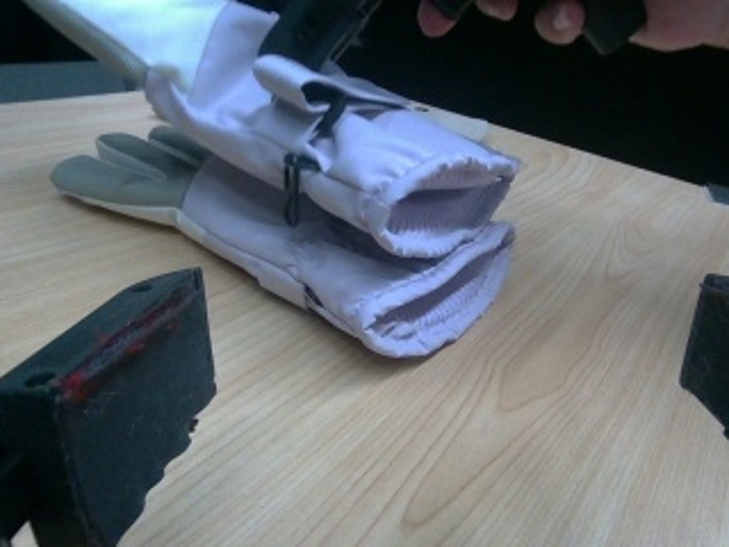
whats closer to the camera point (249, 365) or point (3, 183)
Answer:
point (249, 365)
Which is farther from the spot the photo was taken from, point (295, 386) or point (117, 358)?
Answer:
point (295, 386)
Work out how far point (304, 379) is from the camera's viewpoint.
Answer:
18.4 cm
How far is point (623, 404) from where the picture was taken?
Answer:
18.3 cm
